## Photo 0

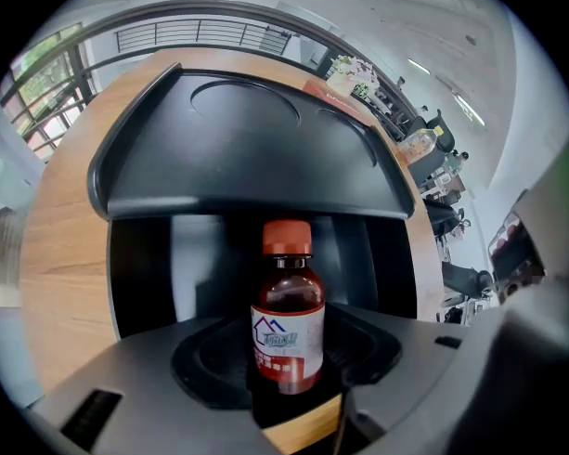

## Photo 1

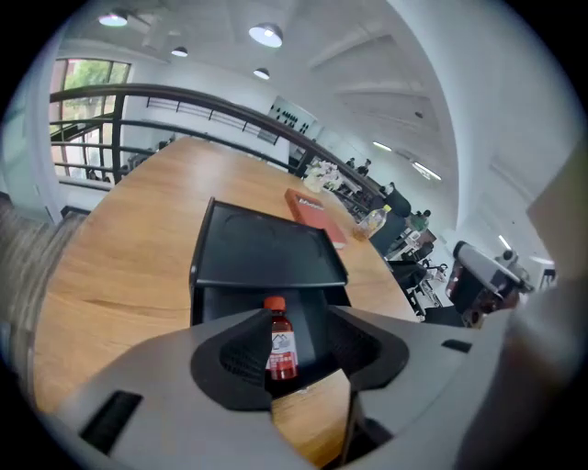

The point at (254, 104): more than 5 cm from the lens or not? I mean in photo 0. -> Yes.
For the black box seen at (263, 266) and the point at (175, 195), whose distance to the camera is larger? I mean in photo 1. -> The point at (175, 195) is further away.
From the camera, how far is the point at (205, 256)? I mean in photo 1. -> About 14.4 cm from the camera.
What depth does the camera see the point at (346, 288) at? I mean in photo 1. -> Depth: 35.4 cm.
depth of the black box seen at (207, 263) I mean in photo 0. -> The depth is 9.9 cm.
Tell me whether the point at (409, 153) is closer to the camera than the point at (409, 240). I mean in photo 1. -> No.
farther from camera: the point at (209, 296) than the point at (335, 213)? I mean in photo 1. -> No.
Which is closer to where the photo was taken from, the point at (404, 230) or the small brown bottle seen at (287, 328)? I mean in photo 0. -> The small brown bottle seen at (287, 328), by the look of it.
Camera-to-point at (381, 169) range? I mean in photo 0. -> About 13.4 cm.
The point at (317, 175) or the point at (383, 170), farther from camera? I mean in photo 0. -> The point at (383, 170), by depth.
